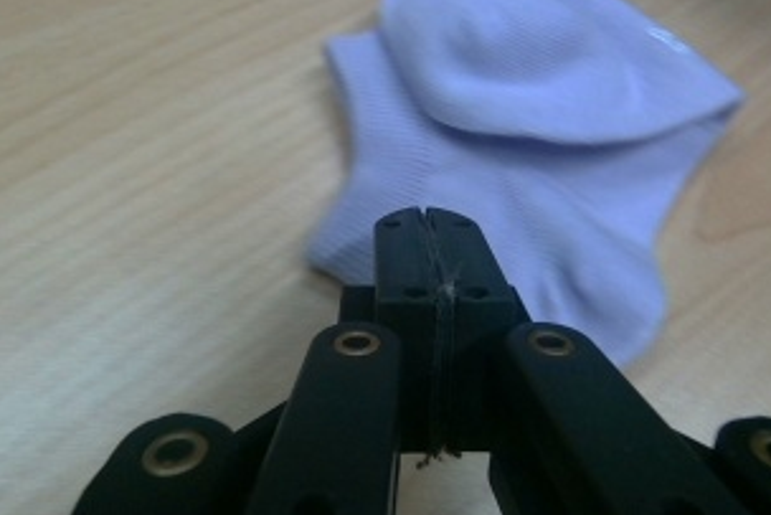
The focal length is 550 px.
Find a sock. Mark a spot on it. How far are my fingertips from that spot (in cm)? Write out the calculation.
Where the fingertips would meet: pixel (417, 275), depth ≈ 11.4 cm
Sock: pixel (538, 112), depth ≈ 13.2 cm
Ahead = object depth - fingertip depth = 13.2 - 11.4 = 1.8 cm
Right of the fingertips ≈ 3.1 cm
Down from the fingertips ≈ -3.8 cm
Distance = √(ahead² + right² + down²) = √(1.8² + 3.1² + (-3.8)²) = 5.2 cm
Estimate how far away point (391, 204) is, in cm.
11.0
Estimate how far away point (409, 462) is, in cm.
10.5
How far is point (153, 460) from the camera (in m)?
0.057
